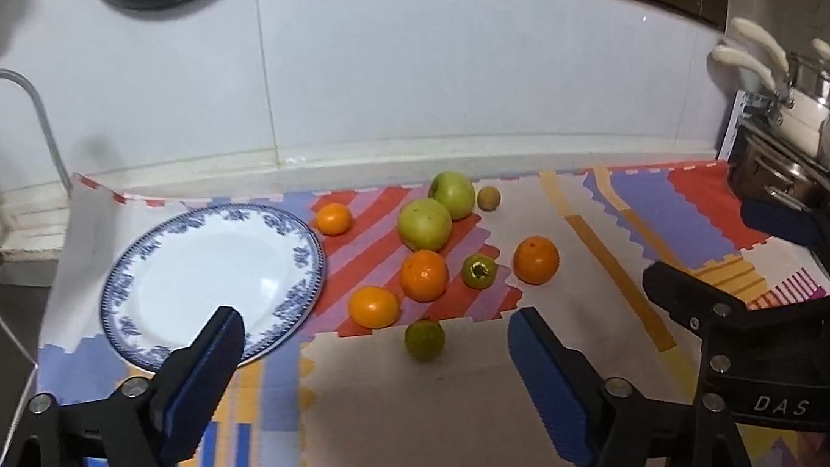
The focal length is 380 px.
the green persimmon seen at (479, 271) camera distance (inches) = 12
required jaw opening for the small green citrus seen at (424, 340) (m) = 0.03
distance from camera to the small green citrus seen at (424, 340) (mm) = 243
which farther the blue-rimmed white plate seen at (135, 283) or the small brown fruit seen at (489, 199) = small brown fruit
